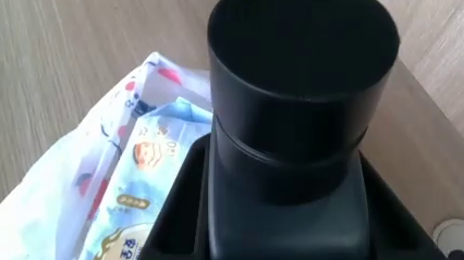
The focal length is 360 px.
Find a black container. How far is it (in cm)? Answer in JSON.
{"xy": [303, 37], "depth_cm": 6.1}
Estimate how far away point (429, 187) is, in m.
0.360
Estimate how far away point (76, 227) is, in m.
0.239
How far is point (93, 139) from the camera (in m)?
0.278
